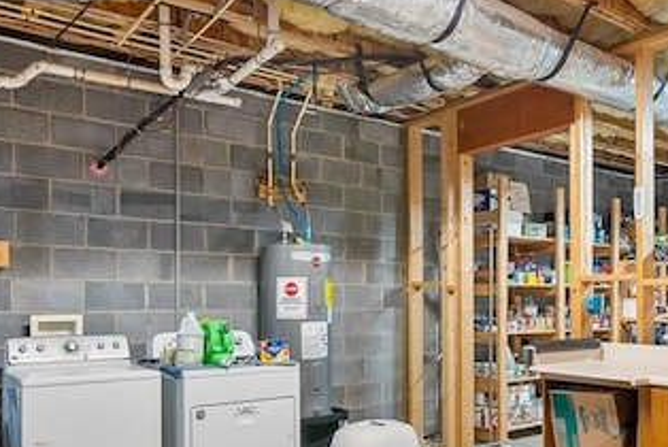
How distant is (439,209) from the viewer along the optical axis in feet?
18.1

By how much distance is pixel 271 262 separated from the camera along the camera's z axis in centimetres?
424

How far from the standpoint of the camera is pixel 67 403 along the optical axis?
114 inches

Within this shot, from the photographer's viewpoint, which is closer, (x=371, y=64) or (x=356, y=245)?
(x=371, y=64)

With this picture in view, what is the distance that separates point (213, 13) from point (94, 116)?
1.06m

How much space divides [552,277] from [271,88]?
116 inches

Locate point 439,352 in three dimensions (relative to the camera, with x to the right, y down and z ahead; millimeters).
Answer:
(863, 1067, 5297)

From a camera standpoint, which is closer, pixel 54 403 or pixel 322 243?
pixel 54 403

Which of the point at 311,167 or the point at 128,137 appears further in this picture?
the point at 311,167

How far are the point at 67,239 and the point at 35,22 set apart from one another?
1.15 meters

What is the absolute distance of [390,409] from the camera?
16.7ft

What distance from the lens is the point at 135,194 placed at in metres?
4.04

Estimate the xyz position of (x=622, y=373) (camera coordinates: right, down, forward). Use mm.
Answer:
(1422, 746, 3178)

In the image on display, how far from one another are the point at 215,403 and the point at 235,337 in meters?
0.49

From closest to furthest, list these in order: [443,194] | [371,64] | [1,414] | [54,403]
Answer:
[54,403], [1,414], [371,64], [443,194]

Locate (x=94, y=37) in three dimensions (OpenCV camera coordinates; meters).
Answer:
(-1.32, -1.00, 3.76)

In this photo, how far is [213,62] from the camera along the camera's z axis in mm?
4106

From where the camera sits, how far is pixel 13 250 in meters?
3.61

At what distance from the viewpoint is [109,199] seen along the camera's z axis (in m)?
3.94

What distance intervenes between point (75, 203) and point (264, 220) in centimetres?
126

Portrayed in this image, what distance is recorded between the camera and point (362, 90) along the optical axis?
4299mm

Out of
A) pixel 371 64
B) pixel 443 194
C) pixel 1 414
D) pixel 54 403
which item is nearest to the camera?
pixel 54 403

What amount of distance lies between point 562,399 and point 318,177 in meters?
2.34
